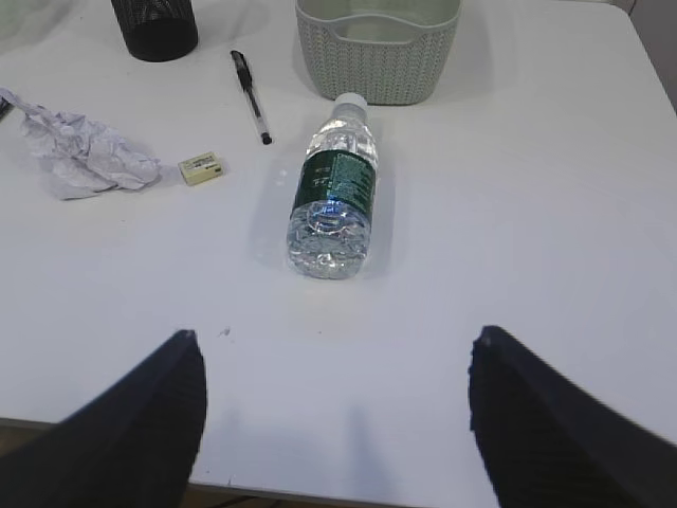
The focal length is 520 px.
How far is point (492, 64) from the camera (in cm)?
56.7
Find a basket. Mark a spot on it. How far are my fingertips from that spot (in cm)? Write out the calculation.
Where the fingertips would meet: pixel (335, 343), depth ≈ 12.1 cm
Basket: pixel (376, 53), depth ≈ 46.1 cm
Ahead = object depth − fingertip depth = 46.1 − 12.1 = 34.0 cm
Right of the fingertips ≈ 3.3 cm
Down from the fingertips ≈ -18.6 cm
Straight-line distance = √(ahead² + right² + down²) = √(34.0² + 3.3² + (-18.6)²) = 38.9 cm
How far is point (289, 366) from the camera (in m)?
0.350
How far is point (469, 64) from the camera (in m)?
0.569
